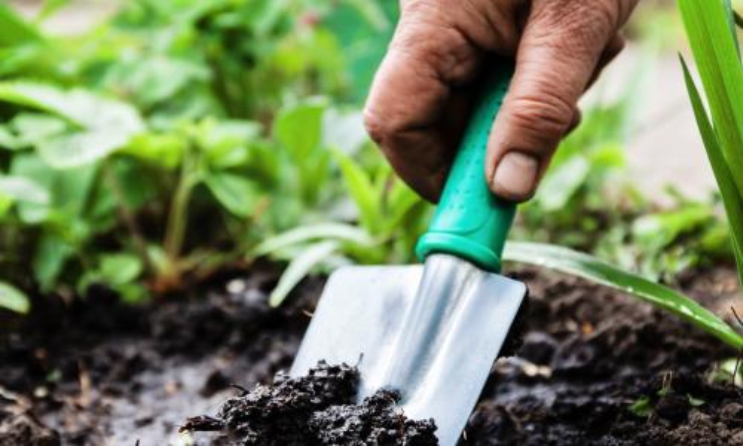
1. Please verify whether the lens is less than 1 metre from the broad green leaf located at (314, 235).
Yep
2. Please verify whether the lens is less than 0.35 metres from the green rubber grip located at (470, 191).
Nope
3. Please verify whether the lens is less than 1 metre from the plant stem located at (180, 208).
Yep
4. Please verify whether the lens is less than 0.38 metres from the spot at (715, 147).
Nope
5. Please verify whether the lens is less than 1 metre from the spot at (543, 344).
Yep
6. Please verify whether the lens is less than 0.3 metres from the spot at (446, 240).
Nope
